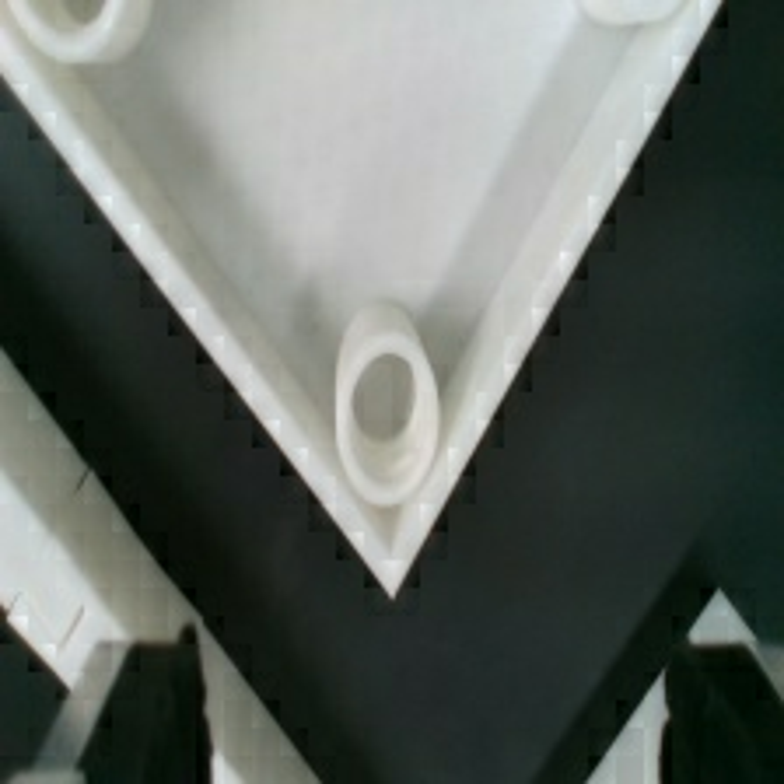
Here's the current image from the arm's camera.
> Estimate the round corner socket seen at column 386, row 470's real width, not how big it looks in the image. Answer in millimeters. A rough figure will do.
32
